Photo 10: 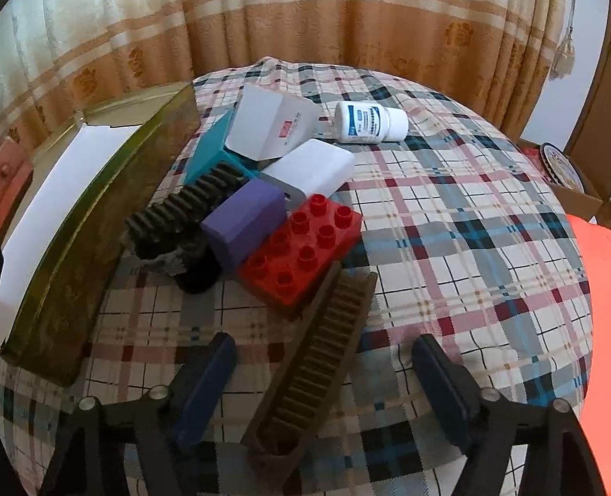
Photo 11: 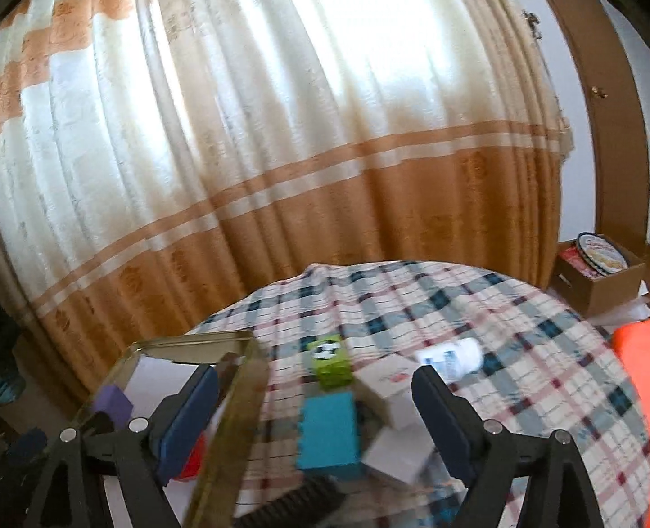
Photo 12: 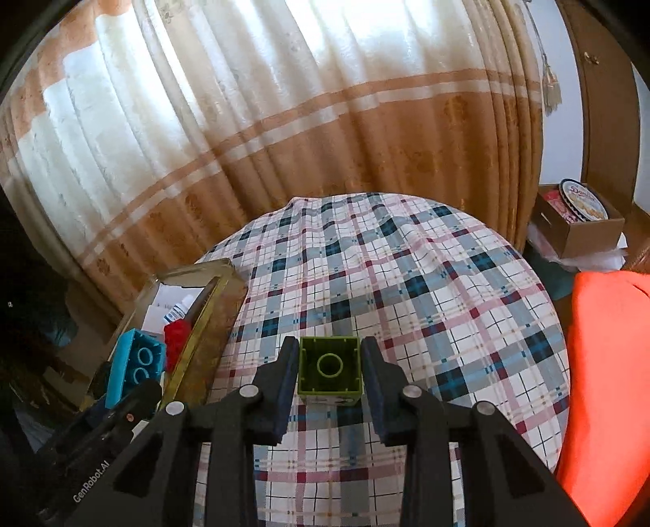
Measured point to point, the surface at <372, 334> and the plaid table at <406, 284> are 6.5 cm apart.
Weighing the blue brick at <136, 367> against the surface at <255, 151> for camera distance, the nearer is the blue brick at <136, 367>.
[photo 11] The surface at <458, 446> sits 6.3 cm from the camera.
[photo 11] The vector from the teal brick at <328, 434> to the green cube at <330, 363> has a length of 7.3 cm.
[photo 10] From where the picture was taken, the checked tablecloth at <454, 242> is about 14.3 cm away.
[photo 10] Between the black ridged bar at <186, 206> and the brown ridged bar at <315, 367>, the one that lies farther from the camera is the black ridged bar.
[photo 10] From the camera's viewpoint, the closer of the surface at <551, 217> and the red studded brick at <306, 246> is the red studded brick at <306, 246>.
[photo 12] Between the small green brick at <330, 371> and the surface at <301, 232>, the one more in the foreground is the small green brick at <330, 371>.
